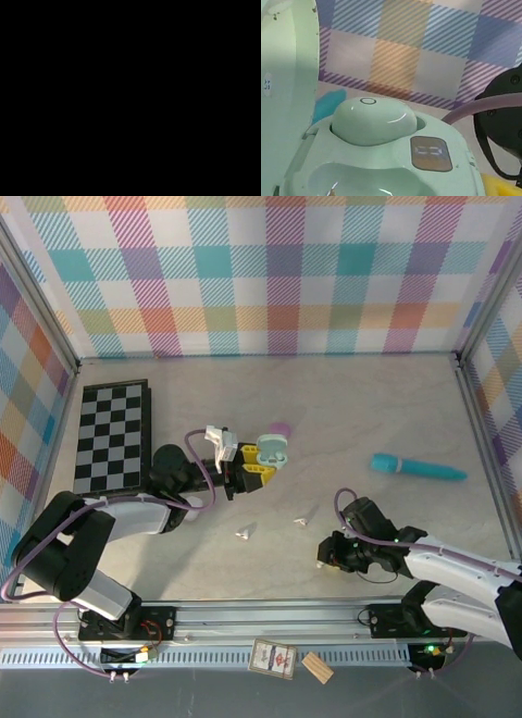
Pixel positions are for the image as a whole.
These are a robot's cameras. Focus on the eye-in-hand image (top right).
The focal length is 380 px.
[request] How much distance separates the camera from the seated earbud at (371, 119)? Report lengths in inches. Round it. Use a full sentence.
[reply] The distance between the lens and the seated earbud at (371, 119) is 3 inches.
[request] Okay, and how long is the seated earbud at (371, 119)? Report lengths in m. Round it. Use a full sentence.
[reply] The longest visible dimension of the seated earbud at (371, 119) is 0.02 metres.
